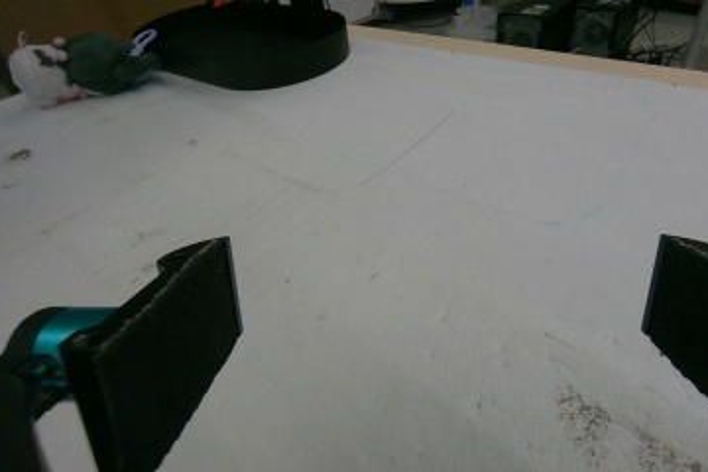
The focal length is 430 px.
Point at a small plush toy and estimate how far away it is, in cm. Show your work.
Pixel: (75, 63)
Endpoints: (83, 33), (84, 94)
Apparent size = sqrt((84 - 83)^2 + (94 - 33)^2) = 61 px
True size ≈ 5.9 cm
Depth = focal length * true size / apparent size = 430 * 5.9 / 61 = 41.6 cm
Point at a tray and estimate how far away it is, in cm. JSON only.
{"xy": [252, 46], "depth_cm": 51.6}
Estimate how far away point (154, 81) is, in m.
0.464
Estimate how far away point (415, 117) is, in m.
0.334
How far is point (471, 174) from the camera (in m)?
0.269
